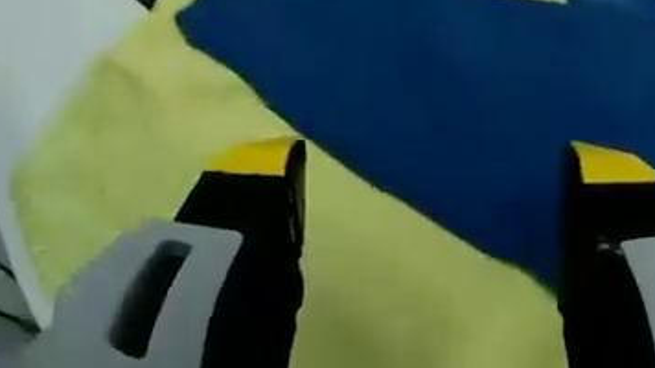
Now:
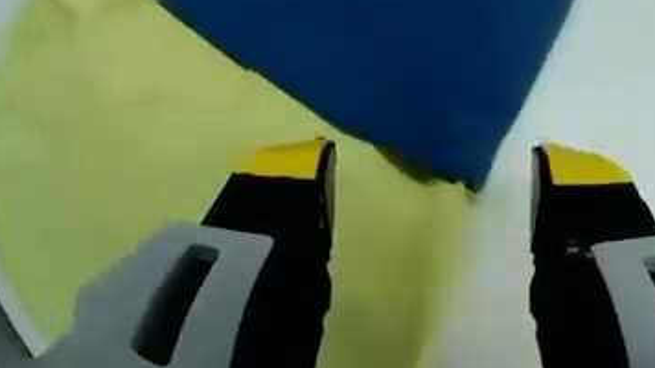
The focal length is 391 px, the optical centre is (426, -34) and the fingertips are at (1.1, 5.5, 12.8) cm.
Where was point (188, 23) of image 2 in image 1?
[288, 119]
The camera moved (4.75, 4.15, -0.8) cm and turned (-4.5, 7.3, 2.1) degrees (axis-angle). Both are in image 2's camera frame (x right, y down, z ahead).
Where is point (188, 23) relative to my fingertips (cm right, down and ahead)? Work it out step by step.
In image 1: (288, 119)
Lens distortion: too large to triangulate
Depth by eye ≈ 17.6 cm
Right of the camera ≈ -12.4 cm
Down from the camera ≈ 3.0 cm
From the fingertips = (right, down, depth) - fingertips = (-12.4, 3.0, 17.6) - (1.1, 5.5, 12.8) = (-13.5, -2.5, 4.8) cm
Is that point where the fingertips would close? no
